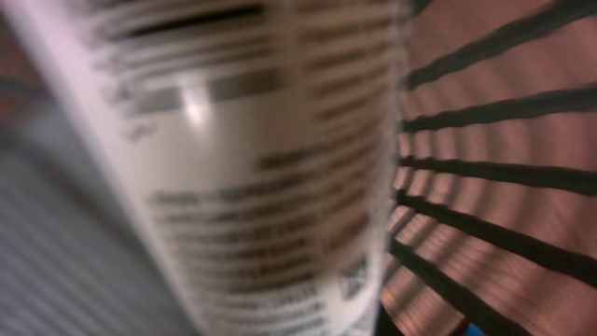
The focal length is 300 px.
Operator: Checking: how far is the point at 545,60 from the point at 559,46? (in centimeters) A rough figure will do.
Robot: 2 cm.
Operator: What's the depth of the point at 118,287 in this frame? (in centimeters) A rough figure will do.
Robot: 25 cm.
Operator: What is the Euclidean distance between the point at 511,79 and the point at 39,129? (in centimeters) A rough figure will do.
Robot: 43 cm.
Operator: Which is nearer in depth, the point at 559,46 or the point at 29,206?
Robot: The point at 29,206.
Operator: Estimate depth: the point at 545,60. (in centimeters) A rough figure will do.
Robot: 32 cm.
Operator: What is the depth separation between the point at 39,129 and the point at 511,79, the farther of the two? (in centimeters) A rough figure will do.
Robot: 9 cm.
